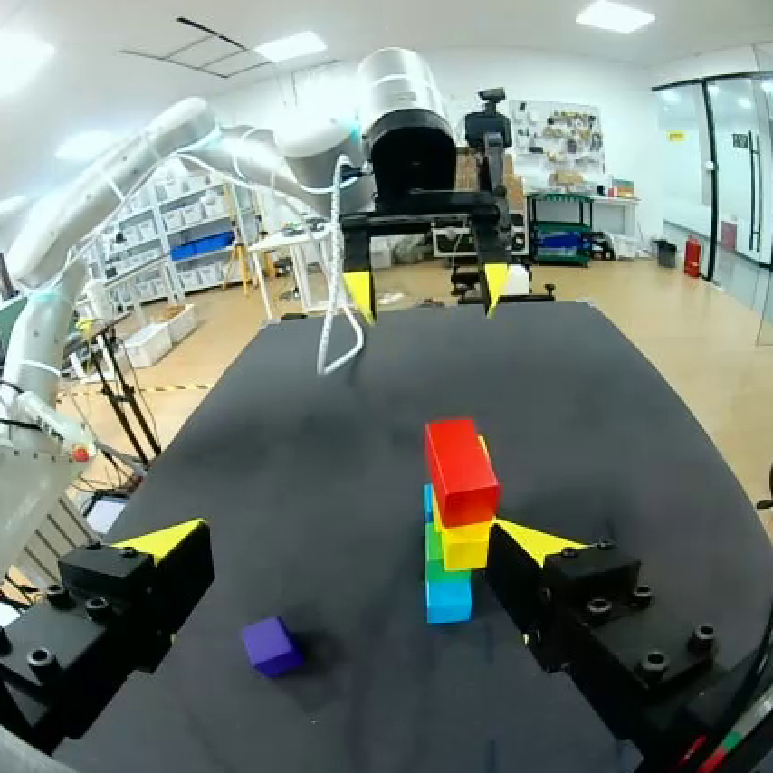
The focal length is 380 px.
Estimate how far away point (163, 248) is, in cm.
427.7
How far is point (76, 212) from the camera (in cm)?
49.9
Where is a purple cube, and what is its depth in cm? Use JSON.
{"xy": [272, 654], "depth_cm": 19.6}
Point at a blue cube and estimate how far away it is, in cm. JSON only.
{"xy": [449, 596], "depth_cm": 21.9}
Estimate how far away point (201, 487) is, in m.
0.386
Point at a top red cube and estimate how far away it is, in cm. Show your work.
Location: (462, 473)
Opposite edges: (432, 478), (490, 463)
Span in the image = √((490 - 432)² + (478 - 463)²) = 60 px
Actual span ≈ 3.3 cm
Distance = focal length × actual span / span in the image = 380 × 3.3 / 60 = 20.9 cm
